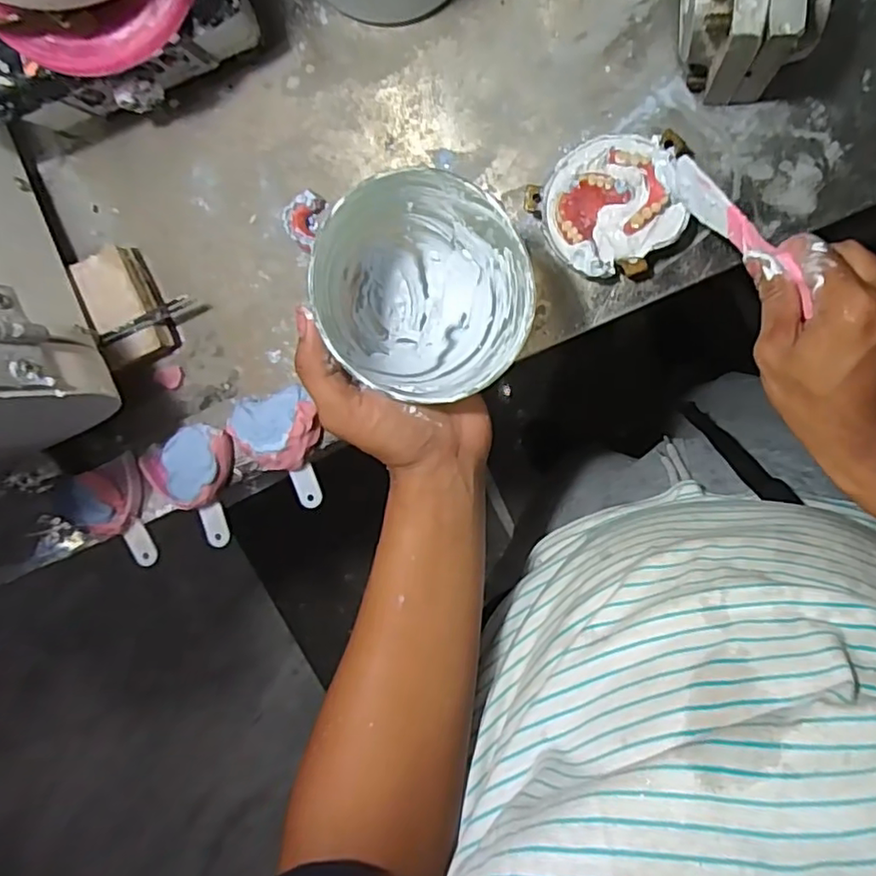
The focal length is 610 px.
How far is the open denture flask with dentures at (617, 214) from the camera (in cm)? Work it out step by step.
Endpoints: (523, 207), (688, 208)
Actual size ≈ 12.3 cm
Size in pixels = √((688 − 523)² + (208 − 207)²) = 165 px
Depth = focal length × actual size / size in pixels = 610 × 12.3 / 165 = 45.5 cm
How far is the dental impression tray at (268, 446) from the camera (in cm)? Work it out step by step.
Endpoints: (300, 385), (300, 503)
Actual size ≈ 9.7 cm
Size in pixels = 503 − 385 = 118 px
Depth = focal length × actual size / size in pixels = 610 × 9.7 / 118 = 50.1 cm
